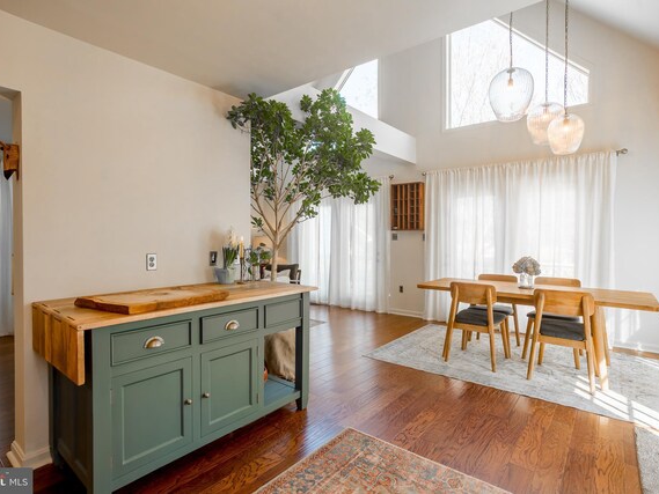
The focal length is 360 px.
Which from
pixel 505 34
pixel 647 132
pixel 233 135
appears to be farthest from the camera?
pixel 505 34

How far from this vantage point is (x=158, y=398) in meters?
1.79

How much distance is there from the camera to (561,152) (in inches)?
128

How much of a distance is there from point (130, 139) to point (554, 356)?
4338 millimetres

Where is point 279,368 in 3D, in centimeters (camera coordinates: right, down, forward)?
(-40, 97, 286)

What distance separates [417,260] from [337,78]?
326 centimetres

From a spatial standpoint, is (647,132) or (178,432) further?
(647,132)

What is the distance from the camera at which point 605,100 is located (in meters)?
4.32

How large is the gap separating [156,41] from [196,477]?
2407mm

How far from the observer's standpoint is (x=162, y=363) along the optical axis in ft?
5.88

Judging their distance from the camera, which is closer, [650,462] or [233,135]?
[650,462]

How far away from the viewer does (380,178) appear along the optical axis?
6.11 meters

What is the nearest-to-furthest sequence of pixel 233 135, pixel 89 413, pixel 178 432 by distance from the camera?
pixel 89 413
pixel 178 432
pixel 233 135

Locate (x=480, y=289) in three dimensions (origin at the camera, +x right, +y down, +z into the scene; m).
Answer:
(1.42, 0.40, 3.43)

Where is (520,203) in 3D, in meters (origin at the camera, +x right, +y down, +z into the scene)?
(2.50, -0.58, 4.77)

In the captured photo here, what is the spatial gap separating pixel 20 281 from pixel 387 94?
567cm

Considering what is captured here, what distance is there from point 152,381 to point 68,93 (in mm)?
1653

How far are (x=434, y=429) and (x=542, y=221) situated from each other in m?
3.39

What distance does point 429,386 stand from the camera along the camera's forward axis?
310 centimetres

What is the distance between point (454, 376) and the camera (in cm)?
332

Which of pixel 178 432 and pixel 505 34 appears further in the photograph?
pixel 505 34

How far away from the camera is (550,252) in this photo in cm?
460

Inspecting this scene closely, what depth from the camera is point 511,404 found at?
2785 millimetres
